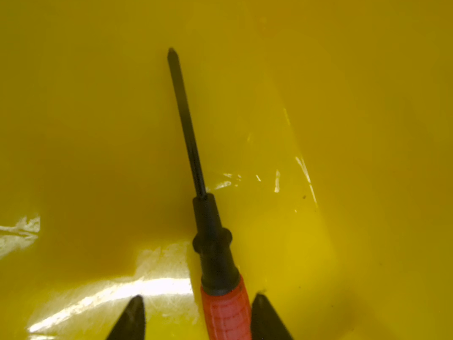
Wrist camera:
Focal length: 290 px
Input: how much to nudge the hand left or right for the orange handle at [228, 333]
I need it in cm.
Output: Right by 1.1 cm.
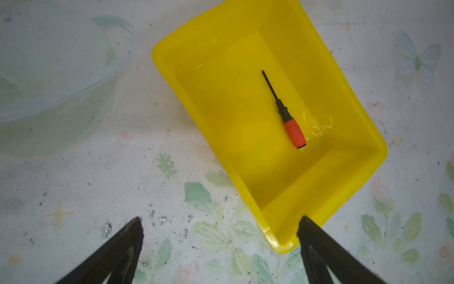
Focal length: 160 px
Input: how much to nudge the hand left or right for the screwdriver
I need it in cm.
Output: Right by 9.9 cm.
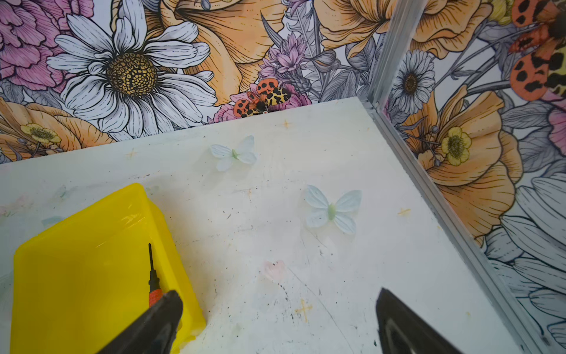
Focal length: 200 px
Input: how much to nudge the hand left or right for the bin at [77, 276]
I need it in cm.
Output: Left by 32.9 cm.
